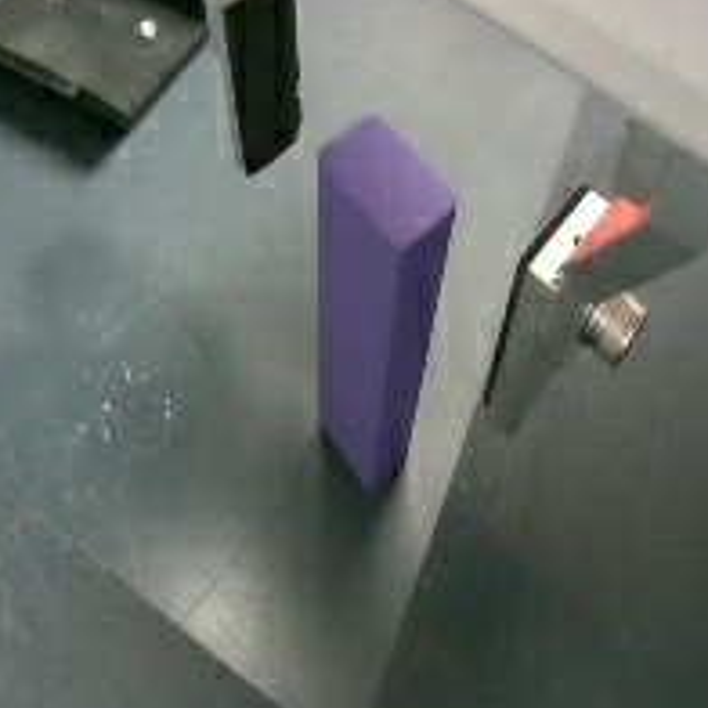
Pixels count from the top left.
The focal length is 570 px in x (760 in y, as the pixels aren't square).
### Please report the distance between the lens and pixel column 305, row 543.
20.2 cm

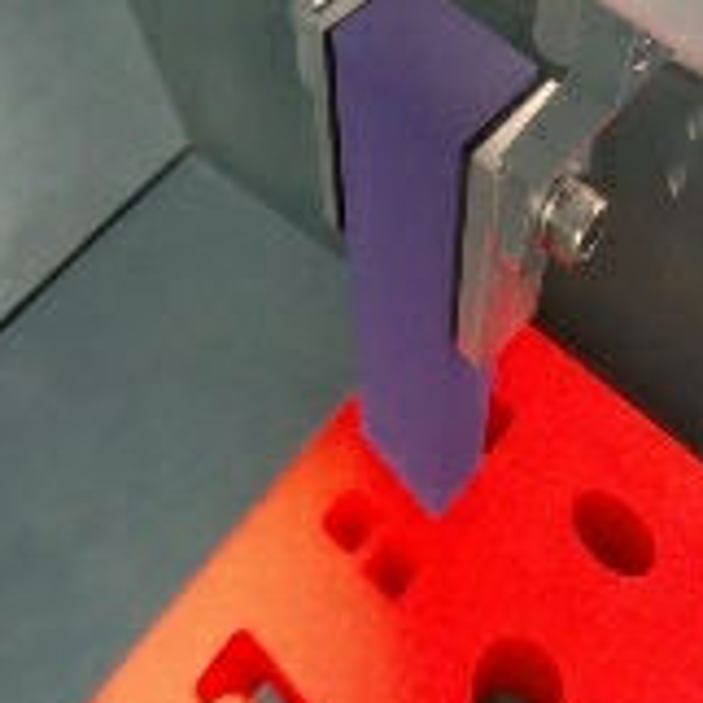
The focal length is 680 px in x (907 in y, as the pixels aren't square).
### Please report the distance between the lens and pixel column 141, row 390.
40.4 cm

